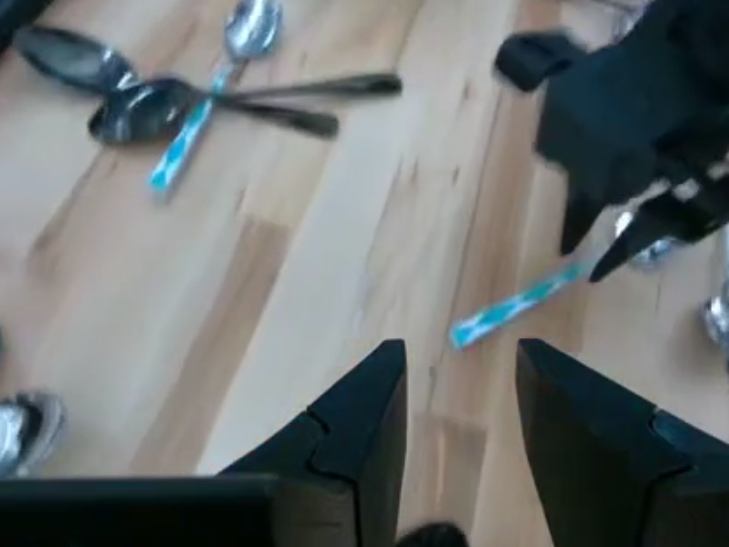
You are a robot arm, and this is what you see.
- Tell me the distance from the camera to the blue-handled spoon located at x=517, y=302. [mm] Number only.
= 324
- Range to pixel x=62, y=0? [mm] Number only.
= 418
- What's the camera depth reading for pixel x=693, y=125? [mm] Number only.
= 196
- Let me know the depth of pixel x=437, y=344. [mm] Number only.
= 310
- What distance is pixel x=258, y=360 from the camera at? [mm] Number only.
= 300
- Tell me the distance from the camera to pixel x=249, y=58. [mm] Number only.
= 403
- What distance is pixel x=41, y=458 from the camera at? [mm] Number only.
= 239
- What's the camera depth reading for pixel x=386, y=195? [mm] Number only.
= 355
